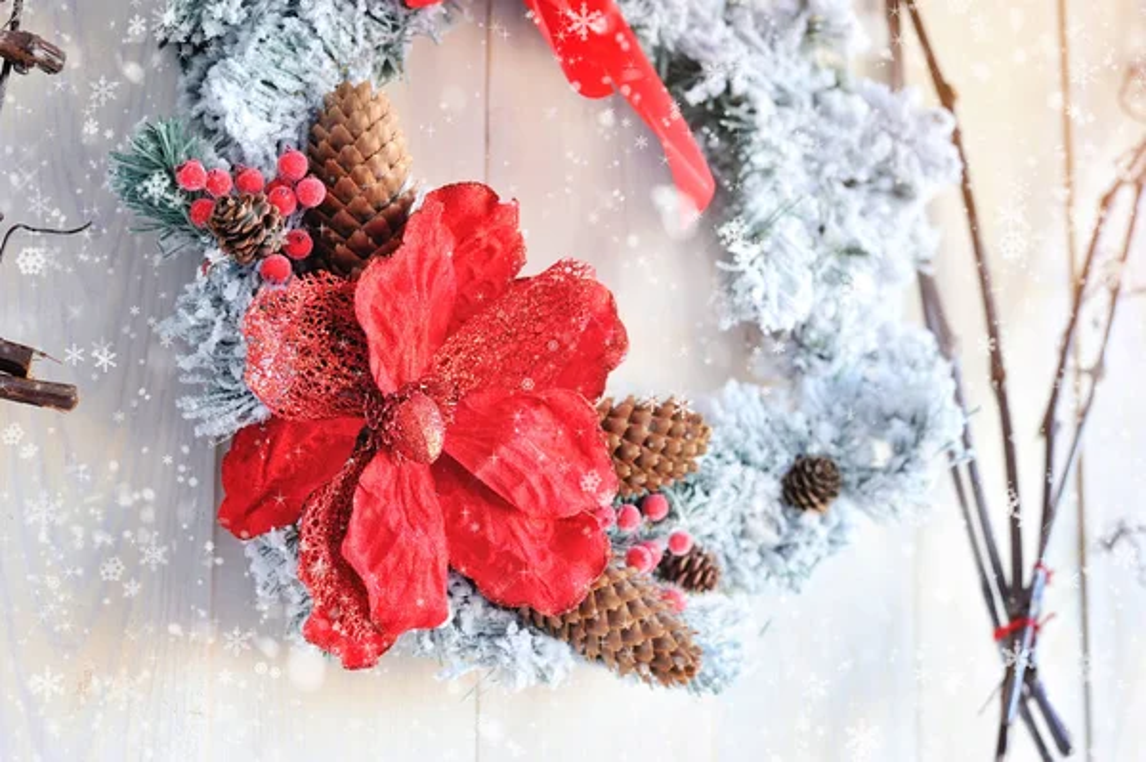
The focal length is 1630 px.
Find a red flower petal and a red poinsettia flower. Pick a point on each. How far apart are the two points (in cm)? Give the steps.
Red flower petal: at (337, 575), depth ≈ 75.7 cm
Red poinsettia flower: at (438, 424), depth ≈ 76.0 cm
Offset in the image plane ≈ 8.4 cm
Depth offset = 76.0 - 75.7 = 0.3 cm
Total distance = √(offset in the image plane² + depth offset²) = √(8.4² + 0.3²) = 8.4 cm
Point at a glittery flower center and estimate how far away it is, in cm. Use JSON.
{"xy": [409, 423], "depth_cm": 75.4}
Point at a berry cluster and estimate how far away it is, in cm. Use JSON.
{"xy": [274, 191], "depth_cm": 76.6}
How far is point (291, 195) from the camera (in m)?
0.768
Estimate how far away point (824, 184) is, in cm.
92.0
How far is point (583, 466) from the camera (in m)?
0.772
